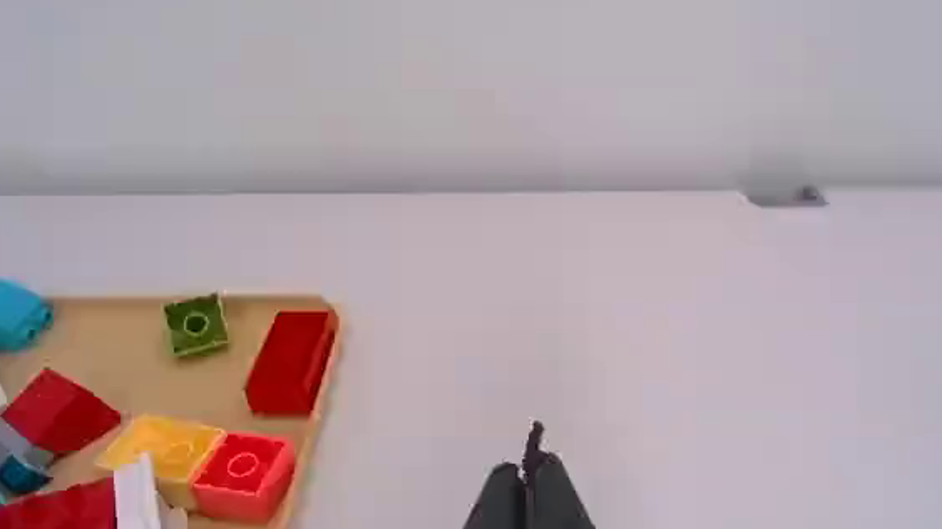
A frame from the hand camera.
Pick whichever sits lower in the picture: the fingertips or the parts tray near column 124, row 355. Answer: the fingertips
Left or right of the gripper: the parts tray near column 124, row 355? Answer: left
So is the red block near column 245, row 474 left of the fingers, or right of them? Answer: left
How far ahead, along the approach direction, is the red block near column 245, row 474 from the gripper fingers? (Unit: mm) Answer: 146
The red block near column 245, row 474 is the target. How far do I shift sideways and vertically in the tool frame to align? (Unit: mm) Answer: left: 124 / down: 142
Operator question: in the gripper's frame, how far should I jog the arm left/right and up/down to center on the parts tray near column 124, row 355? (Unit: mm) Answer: left: 237 / down: 150
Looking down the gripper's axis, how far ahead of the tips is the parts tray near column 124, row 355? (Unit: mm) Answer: 249
